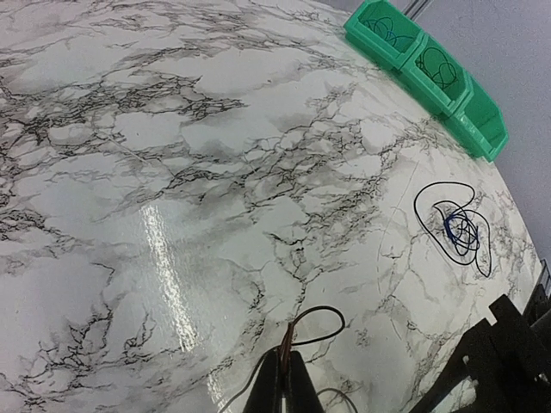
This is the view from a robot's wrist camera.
Question: which one closer to camera, the surface at (275, 39) or the surface at (303, 15)?
Answer: the surface at (275, 39)

Question: Figure out whether the surface at (353, 256) or the surface at (155, 291) is nearer the camera.
Answer: the surface at (155, 291)

Question: What is the distance between the camera and the surface at (104, 30) in inches?
Answer: 9.5 inches

Question: Camera-to-surface at (116, 323) range in inches?
Answer: 5.9 inches

Question: Estimate depth: the surface at (111, 364). Measure in inches.
Answer: 5.4 inches

Question: Estimate the true distance between the surface at (303, 15) and the surface at (111, 364). Measure in inches.
Answer: 21.5 inches

